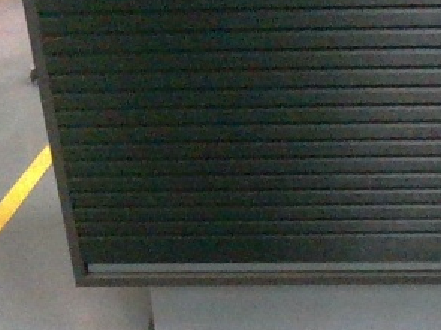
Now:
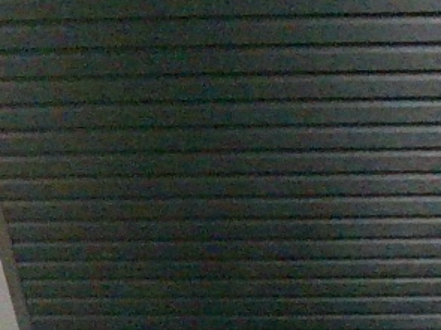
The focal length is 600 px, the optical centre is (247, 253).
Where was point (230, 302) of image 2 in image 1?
[230, 210]
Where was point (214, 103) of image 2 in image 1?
[219, 51]
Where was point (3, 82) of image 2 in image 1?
[64, 35]
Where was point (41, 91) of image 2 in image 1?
[91, 42]
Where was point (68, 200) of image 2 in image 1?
[108, 127]
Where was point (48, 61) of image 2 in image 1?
[98, 19]
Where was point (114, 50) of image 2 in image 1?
[146, 10]
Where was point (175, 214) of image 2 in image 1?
[189, 137]
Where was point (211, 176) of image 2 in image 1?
[216, 108]
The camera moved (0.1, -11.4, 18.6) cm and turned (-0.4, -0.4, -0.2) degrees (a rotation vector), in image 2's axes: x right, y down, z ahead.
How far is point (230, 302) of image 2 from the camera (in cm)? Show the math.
Match in image 1: (230, 210)
Lens distortion: small
Without the rotation = (230, 210) rotated by (0.4, 0.4, 0.2) degrees = (234, 206)
Disparity in y = 206 - 302 = -96 px
Pixels from centre = 206 - 253 = -47 px
Depth = (focal length · move down - pixels from centre · move ahead) / disparity = (600 · (-11.4) - (-47) · 18.6) / (-96) = (-6840 - (-874.2)) / (-96) = -5965.8 / (-96) = 62.1 cm
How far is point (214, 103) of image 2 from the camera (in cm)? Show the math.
Match in image 1: (219, 51)
Lens distortion: small
Without the rotation = (219, 51) rotated by (0.4, 0.4, 0.2) degrees = (224, 46)
Disparity in y = 46 - 103 = -57 px
Pixels from centre = 46 - 253 = -207 px
Depth = (focal length · move down - pixels from centre · move ahead) / disparity = (600 · (-11.4) - (-207) · 18.6) / (-57) = (-6840 - (-3850.2)) / (-57) = -2989.8 / (-57) = 52.5 cm
